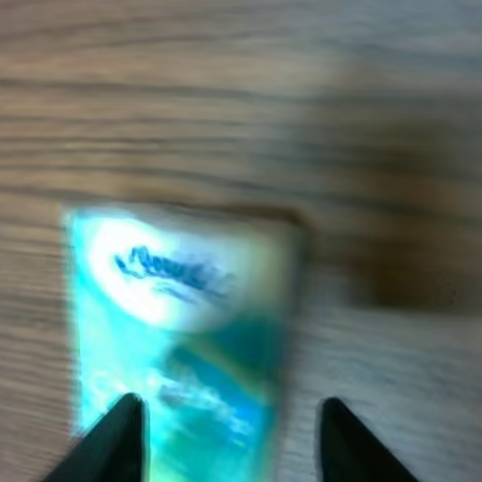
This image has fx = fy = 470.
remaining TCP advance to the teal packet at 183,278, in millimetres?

Estimated 26mm.

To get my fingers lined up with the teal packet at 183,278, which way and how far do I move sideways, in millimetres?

It comes to 14mm to the left.

